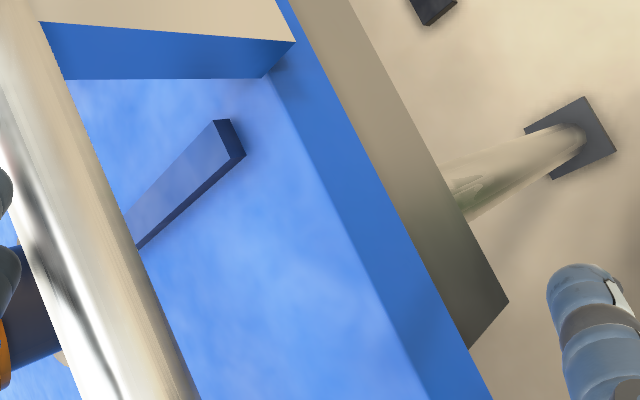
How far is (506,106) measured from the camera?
974 mm

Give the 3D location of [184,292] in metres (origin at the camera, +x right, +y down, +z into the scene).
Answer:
(-0.098, 0.067, 0.330)

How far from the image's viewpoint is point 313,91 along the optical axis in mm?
255

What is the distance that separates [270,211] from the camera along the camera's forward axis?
254 mm

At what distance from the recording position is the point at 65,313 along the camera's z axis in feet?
0.38

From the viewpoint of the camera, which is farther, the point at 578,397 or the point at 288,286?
the point at 288,286

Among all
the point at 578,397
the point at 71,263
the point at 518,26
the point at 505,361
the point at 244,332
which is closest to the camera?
the point at 578,397

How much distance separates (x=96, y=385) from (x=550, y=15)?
1.01 m

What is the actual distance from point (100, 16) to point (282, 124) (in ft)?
0.34

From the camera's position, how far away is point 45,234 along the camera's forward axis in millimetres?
117

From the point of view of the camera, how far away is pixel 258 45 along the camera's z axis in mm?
205

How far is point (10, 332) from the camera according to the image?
1.229ft

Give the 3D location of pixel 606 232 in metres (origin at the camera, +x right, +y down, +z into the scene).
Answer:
(0.568, 0.064, 0.904)

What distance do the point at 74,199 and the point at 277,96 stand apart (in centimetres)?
13.4

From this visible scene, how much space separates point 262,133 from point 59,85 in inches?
4.89

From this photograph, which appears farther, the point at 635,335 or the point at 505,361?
the point at 505,361

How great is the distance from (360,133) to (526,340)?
95.3 centimetres

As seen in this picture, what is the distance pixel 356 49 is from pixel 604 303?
0.27m

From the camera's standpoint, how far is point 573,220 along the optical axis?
3.074 feet

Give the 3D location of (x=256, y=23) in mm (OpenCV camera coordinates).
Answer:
(-28, -79, 203)

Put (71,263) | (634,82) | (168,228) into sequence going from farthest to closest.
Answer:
(634,82)
(168,228)
(71,263)

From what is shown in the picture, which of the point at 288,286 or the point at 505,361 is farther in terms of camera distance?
the point at 505,361

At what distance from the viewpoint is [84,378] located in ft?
0.38
